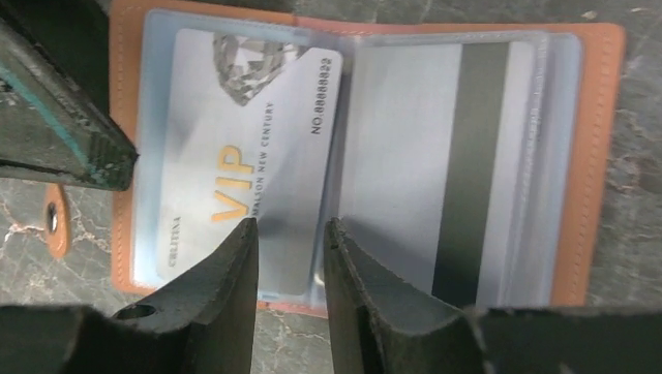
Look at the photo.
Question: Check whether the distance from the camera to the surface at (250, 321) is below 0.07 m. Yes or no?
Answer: No

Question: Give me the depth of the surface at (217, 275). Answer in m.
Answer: That's 0.093 m.

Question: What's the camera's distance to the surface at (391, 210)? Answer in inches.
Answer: Its depth is about 5.7 in.

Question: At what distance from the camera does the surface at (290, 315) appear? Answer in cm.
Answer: I'd estimate 16.7 cm.

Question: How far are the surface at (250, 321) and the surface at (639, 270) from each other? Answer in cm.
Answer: They're about 11.7 cm apart.

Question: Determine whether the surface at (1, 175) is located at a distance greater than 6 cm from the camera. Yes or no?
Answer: Yes

